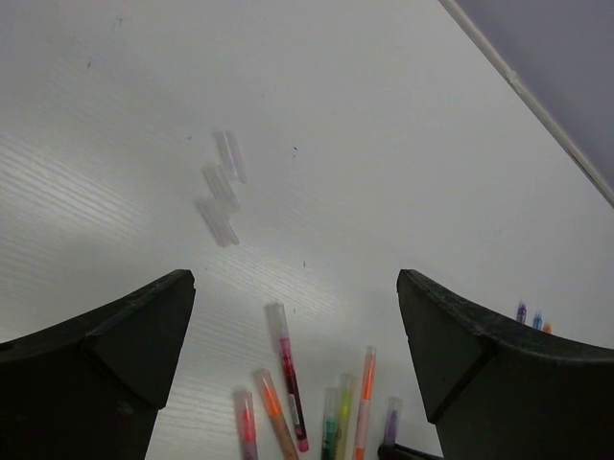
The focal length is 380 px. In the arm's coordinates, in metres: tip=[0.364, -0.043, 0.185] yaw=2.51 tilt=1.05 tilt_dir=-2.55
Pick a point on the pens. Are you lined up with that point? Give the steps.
Pens: pixel (288, 383)
Where the gripper would land, going straight down: (192, 267)
Gap right in the picture ≈ 0.085 m
Gap up in the picture ≈ -0.105 m
Picture right, in the arm's axes = (cos(yaw), sin(yaw)) = (cos(2.51), sin(2.51)) = (-0.807, 0.590)
Picture up, in the arm's axes = (-sin(yaw), cos(yaw)) = (-0.590, -0.807)
Move = gap right × picture right + gap up × picture up = 0.085 × (-0.807, 0.590) + (-0.105) × (-0.590, -0.807) = (-0.007, 0.135) m
Target = tip + move = (0.364, -0.043) + (-0.007, 0.135) = (0.357, 0.092) m
Length of the move = √((-0.007)² + 0.135²) = 0.135 m
Lined up (within 0.02 m)? 0.135 ≥ 0.02, so no
